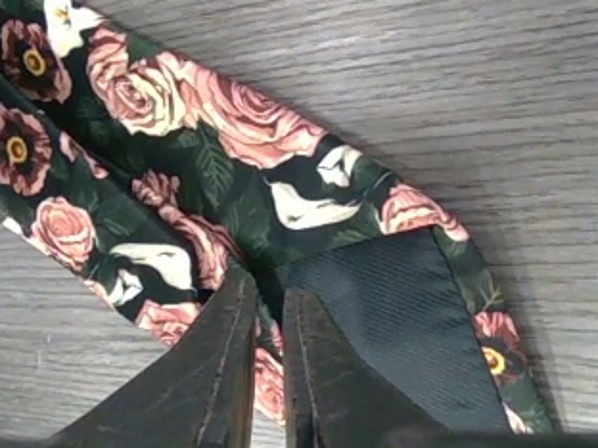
(1) What's the spatial distance between the spot at pixel (386, 265) and the spot at pixel (146, 54) in inches?
Solution: 2.9 inches
(2) Give the depth of the spot at pixel (577, 322) relative to the camera. Measure in inches.
Solution: 6.5 inches
(3) How far does the spot at pixel (133, 73) lie from the point of view of this shot in inches?
Solution: 7.5 inches
